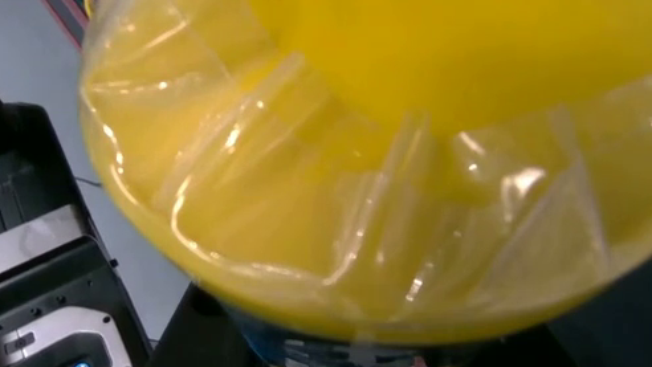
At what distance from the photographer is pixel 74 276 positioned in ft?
1.590

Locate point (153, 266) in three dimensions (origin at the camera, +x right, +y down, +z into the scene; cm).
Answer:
(-52.0, 25.2, 127.4)

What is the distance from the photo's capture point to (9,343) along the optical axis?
16.83 inches

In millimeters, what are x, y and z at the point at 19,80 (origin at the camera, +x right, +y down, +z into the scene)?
(-1320, -445, 1823)

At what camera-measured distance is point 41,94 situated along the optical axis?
1767 millimetres

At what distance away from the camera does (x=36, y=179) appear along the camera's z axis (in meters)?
0.527

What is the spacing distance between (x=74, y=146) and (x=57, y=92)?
33.7 centimetres

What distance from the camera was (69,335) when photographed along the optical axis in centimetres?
43.4

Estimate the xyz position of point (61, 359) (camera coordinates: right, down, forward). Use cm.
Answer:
(-27.0, 18.1, 42.4)

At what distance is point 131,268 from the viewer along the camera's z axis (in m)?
1.283

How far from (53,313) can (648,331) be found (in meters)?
0.517

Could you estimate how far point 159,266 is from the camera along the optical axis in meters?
1.275

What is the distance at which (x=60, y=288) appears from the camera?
479 millimetres

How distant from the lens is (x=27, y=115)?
58.3cm
